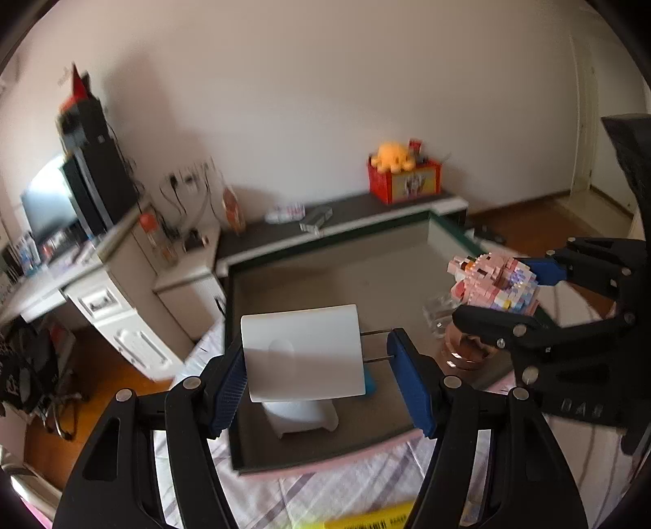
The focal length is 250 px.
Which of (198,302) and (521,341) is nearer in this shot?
(521,341)

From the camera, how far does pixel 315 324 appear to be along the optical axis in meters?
0.100

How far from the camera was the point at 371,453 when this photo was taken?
127 millimetres

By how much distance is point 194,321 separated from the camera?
102.1 cm

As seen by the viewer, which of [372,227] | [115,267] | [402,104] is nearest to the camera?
[372,227]

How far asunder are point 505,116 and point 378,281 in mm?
1805

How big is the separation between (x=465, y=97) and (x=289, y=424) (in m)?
1.668

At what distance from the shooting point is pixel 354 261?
1.065 ft

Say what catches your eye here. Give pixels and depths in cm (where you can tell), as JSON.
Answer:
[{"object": "pink-sided box", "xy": [325, 240], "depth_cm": 30.0}, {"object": "round copper tin", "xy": [464, 354], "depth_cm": 15.2}, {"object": "yellow marker", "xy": [366, 520]}, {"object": "white plug adapter", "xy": [303, 352], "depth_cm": 9.6}]

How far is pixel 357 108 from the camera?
1003 millimetres

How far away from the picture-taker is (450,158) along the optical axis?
1.254 metres

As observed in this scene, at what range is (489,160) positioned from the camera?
51.65 inches

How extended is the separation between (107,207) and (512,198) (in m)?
2.577

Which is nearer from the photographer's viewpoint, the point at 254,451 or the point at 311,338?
the point at 311,338

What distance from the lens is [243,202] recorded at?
45.03 inches

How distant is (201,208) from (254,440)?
115.1cm

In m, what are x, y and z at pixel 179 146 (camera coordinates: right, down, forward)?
(-0.629, -0.545, 0.904)

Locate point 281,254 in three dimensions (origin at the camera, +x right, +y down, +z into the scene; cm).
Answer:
(-4.5, -1.5, 29.6)
